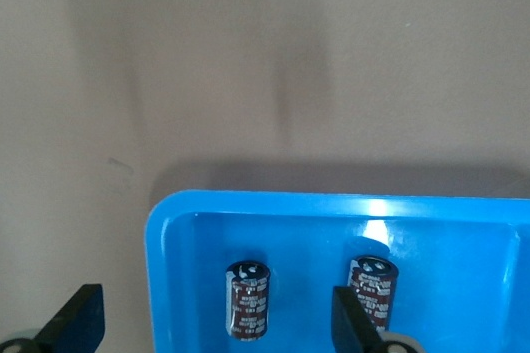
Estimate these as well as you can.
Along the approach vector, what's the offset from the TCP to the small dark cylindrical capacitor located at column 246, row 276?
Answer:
9.0 cm
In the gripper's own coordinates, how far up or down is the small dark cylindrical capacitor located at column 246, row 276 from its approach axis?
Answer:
down 2.3 cm
